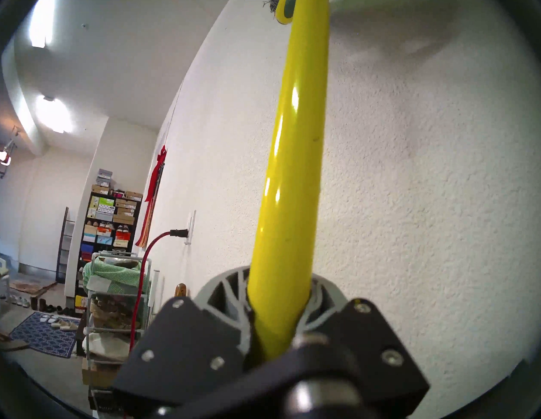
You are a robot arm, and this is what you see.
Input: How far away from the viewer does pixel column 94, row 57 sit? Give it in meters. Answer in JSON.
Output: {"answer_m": 1.951}
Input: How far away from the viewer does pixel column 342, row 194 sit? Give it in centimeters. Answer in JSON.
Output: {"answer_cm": 24.9}
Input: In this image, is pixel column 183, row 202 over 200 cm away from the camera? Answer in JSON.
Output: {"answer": false}
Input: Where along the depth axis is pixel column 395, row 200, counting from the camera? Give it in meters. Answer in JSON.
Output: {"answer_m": 0.197}
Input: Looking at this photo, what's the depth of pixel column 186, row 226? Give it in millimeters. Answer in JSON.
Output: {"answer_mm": 756}
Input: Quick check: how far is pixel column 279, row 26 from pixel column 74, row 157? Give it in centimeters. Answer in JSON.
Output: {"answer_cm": 630.0}
